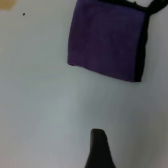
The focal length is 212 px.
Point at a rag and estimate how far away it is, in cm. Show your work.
Location: (107, 40)
Endpoints: (72, 20), (146, 40)
Apparent span = √((146 - 72)² + (40 - 20)²) = 77 px
True span ≈ 11.7 cm
Depth = focal length · true span / apparent span = 212 · 11.7 / 77 = 32.2 cm
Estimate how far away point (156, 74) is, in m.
0.322
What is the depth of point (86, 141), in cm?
32.2
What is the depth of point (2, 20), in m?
0.348
